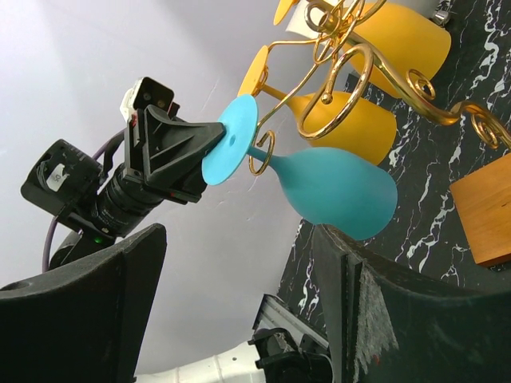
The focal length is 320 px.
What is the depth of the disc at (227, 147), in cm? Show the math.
Real span ≈ 7.1 cm
Edge pixels: (214, 184), (248, 95)
Apparent span = √((248 − 214)² + (184 − 95)²) = 95 px
Distance = focal length × real span ÷ apparent span = 320 × 7.1 ÷ 95 = 23.9 cm
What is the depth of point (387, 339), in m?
0.072
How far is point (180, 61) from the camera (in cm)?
72.4
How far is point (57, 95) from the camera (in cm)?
63.8
